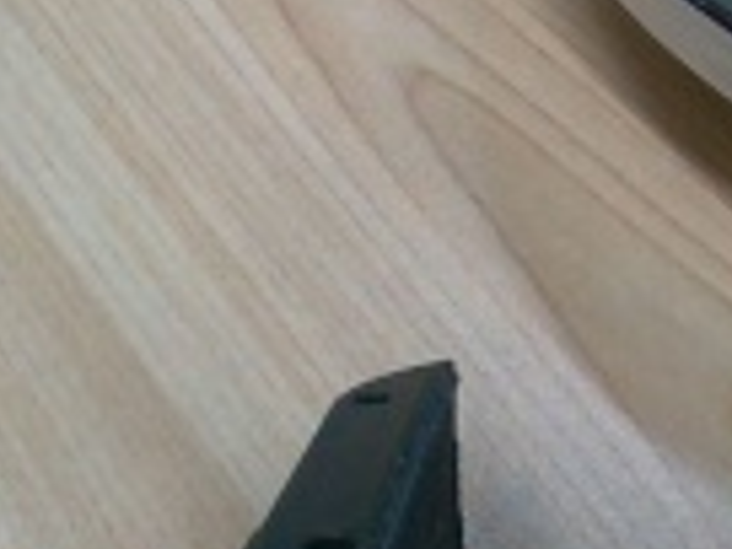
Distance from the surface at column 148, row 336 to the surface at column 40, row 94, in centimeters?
approx. 3.9 centimeters
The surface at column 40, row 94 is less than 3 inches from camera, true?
no
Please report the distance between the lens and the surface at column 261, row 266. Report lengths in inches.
approx. 5.2 inches
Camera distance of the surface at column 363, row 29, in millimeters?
approx. 155 millimeters
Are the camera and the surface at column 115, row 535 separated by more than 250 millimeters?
no
